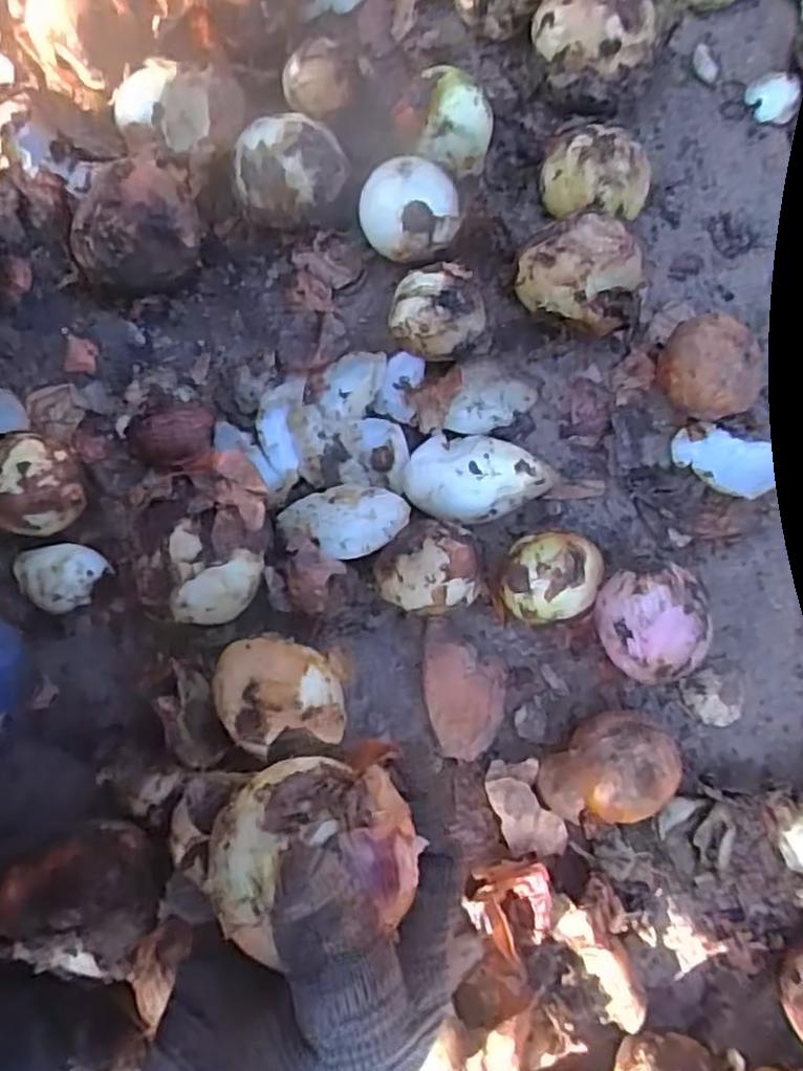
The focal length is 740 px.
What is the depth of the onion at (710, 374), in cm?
43.2
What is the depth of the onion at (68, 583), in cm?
42.1
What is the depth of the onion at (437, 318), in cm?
43.8
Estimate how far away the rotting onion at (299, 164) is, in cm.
45.0
